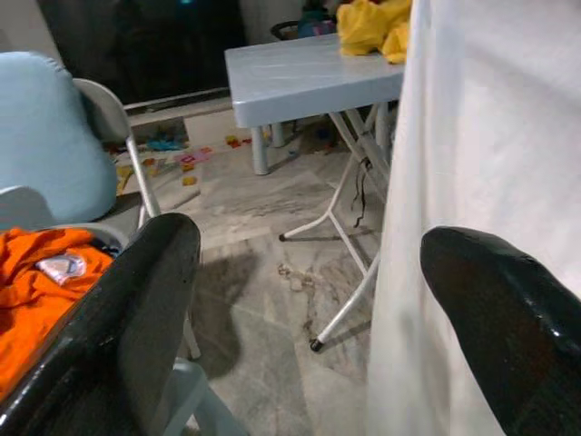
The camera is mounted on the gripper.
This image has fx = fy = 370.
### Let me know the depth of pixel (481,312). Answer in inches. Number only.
3.1

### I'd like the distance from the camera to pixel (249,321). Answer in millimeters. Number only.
1128

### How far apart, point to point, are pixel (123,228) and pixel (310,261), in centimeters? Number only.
65.5

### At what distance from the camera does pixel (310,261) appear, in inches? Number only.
52.4

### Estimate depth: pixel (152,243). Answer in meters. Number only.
0.080

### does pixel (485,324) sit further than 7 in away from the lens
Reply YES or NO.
NO

